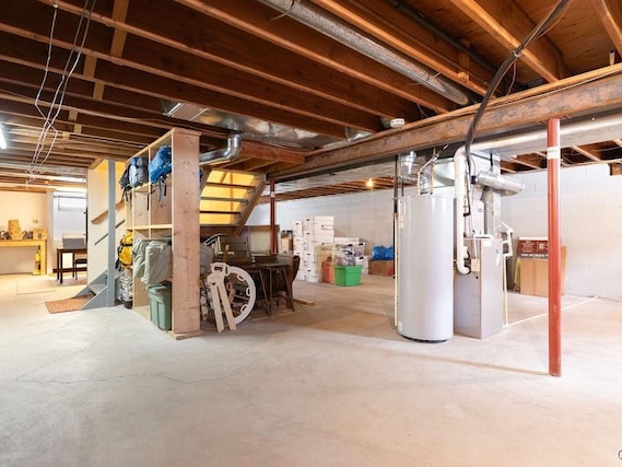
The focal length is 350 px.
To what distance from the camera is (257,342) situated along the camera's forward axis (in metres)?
3.54

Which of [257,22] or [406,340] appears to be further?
[406,340]

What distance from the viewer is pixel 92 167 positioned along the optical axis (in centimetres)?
620

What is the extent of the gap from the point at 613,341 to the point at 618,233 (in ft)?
10.3

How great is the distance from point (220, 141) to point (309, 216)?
6370 millimetres

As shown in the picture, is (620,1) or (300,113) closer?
(620,1)

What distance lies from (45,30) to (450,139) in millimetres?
3347

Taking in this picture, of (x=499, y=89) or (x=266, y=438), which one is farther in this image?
(x=499, y=89)

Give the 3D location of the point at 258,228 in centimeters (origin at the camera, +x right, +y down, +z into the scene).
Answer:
(-131, -14, 881)

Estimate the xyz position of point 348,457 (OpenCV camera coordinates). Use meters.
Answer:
(0.18, 1.10, 1.74)

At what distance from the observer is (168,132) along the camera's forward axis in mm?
3820

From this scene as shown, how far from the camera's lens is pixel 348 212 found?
1001cm

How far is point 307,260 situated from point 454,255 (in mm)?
4511

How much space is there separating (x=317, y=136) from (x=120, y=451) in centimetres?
354

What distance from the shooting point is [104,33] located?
7.48ft

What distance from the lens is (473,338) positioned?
3688 mm

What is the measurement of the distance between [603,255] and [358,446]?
612cm

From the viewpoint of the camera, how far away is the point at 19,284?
7.37 metres

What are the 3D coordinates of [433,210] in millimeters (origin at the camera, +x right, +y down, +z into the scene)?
(1209, -228, 3504)

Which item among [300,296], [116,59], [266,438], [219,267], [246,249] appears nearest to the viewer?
[266,438]

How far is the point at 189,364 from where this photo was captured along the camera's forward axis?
296 centimetres

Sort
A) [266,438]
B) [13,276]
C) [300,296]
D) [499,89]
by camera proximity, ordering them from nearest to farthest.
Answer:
[266,438] < [499,89] < [300,296] < [13,276]

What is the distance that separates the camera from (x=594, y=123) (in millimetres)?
3045
